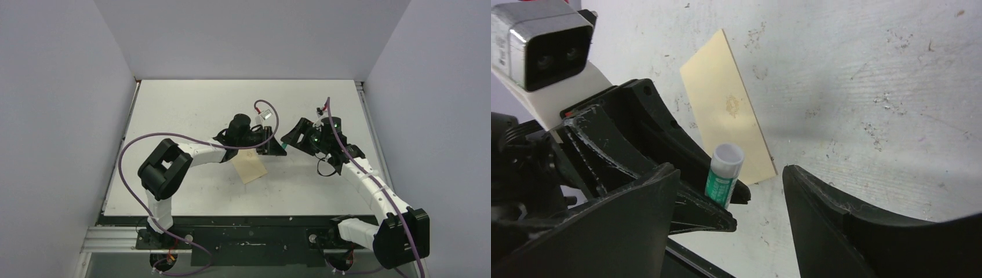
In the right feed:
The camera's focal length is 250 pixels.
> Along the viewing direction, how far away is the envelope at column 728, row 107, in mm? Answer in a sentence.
The envelope at column 728, row 107 lies at roughly 363 millimeters from the camera.
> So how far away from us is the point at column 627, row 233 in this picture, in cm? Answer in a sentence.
The distance from the camera to the point at column 627, row 233 is 8.0 centimeters.
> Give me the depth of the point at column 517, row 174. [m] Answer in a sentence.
The estimated depth of the point at column 517, row 174 from the camera is 0.198 meters.
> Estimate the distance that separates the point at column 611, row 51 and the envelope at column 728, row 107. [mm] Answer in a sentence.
The point at column 611, row 51 and the envelope at column 728, row 107 are 393 millimeters apart.
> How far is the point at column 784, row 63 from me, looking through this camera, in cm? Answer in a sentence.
Along the camera's viewing axis, the point at column 784, row 63 is 30.1 centimeters out.
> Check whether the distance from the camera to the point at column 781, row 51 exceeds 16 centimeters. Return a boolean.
True
